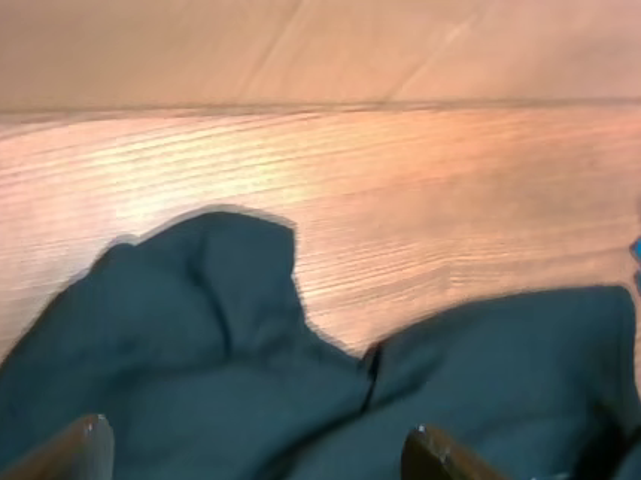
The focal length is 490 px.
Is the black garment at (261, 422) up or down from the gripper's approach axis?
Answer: Down.
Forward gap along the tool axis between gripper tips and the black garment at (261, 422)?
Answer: About 19.2 cm.
